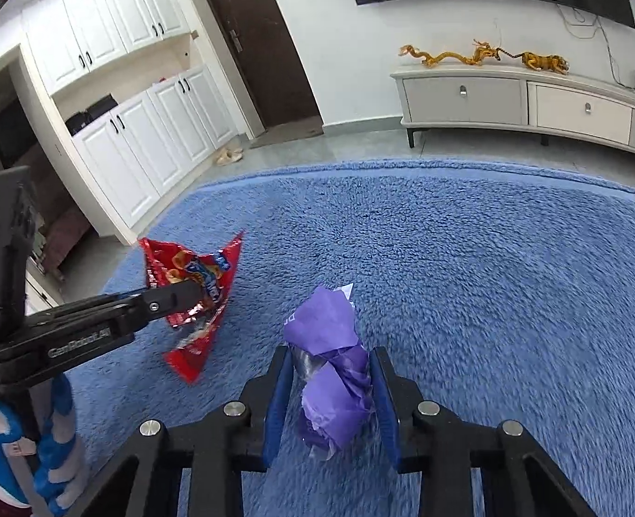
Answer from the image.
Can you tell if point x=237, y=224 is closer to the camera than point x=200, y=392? Nope
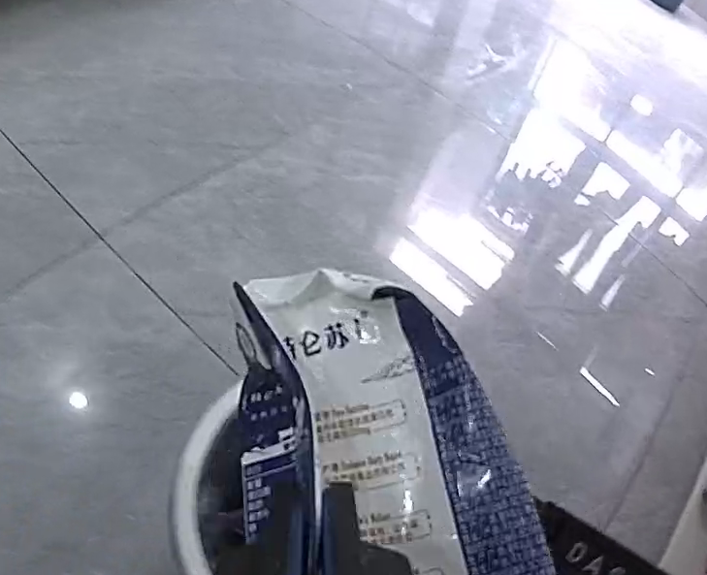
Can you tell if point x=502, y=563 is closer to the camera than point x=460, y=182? Yep
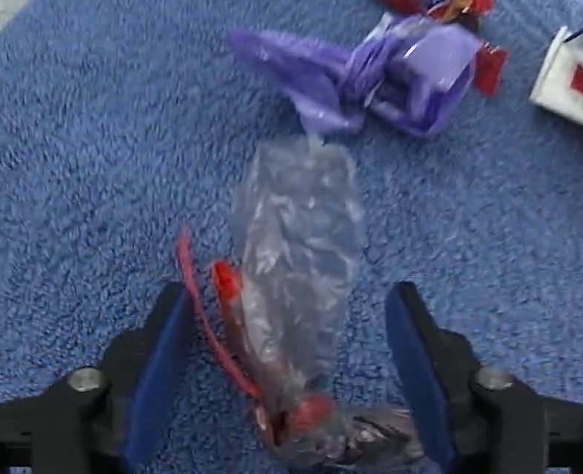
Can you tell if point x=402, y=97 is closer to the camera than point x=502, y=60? Yep
